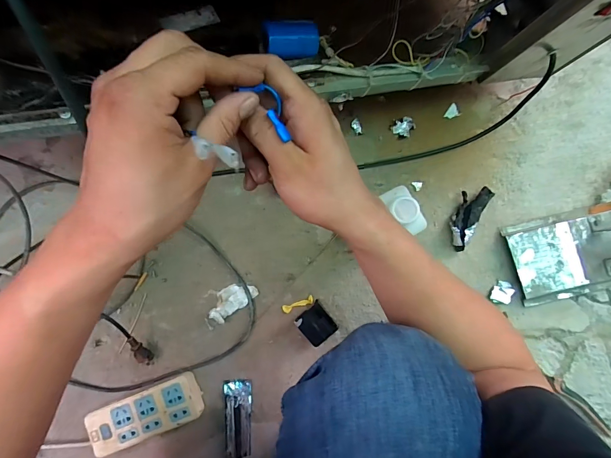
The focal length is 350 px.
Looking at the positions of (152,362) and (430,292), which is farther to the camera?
(152,362)

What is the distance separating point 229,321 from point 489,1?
656 millimetres

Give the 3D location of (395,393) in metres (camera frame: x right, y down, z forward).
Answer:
(0.059, 0.108, 0.234)

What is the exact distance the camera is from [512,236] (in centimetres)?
64.2

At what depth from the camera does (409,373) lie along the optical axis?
24.4 centimetres

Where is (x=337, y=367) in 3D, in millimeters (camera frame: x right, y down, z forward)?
(23, 100, 258)

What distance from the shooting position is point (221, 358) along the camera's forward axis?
638 mm

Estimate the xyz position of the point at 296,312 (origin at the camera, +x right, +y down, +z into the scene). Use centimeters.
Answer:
(-1.6, 15.4, 65.0)

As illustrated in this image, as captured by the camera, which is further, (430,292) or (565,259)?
(565,259)

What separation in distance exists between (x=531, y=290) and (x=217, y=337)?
566 millimetres

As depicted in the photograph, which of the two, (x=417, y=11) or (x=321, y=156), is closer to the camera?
(x=321, y=156)

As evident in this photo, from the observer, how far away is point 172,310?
651mm

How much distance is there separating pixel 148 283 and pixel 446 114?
2.134 feet

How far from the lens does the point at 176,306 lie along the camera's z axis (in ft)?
2.143

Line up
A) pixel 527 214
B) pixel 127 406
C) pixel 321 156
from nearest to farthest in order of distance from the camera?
1. pixel 321 156
2. pixel 127 406
3. pixel 527 214

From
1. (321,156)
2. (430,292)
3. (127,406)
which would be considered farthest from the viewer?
(127,406)

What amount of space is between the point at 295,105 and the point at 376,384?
0.648 ft

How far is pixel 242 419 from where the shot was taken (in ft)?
2.028

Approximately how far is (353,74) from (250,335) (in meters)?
0.469

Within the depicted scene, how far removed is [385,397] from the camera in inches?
9.19

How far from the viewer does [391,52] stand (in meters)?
0.521

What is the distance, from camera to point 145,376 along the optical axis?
0.633 meters

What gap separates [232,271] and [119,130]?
1.615ft
